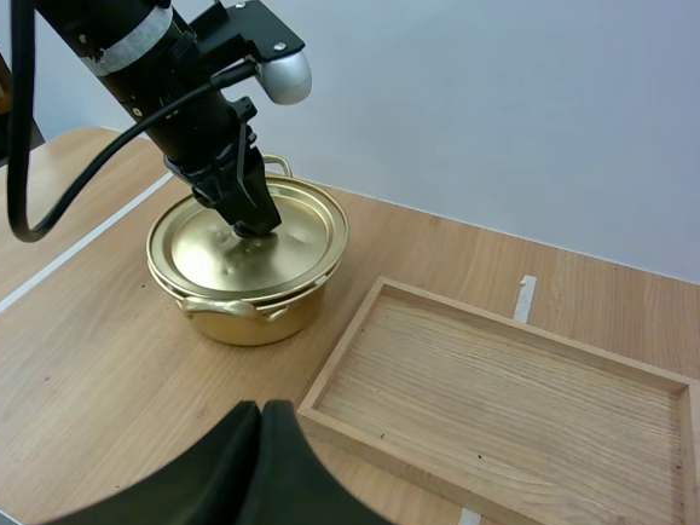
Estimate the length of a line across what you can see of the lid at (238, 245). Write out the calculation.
Real span ≈ 16.8 cm
Opposite edges: (152, 270), (344, 216)
Span in the image = √((344 − 152)² + (270 − 216)²) = 199 px
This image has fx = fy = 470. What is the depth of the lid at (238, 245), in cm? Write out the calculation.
Distance from the camera = focal length × real span ÷ span in the image = 470 × 16.8 ÷ 199 = 39.7 cm
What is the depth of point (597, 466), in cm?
32.1
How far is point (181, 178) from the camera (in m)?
0.328
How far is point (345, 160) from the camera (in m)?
0.546
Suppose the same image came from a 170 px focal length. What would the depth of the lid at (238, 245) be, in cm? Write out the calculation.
Distance from the camera = focal length × real span ÷ span in the image = 170 × 16.8 ÷ 199 = 14.4 cm
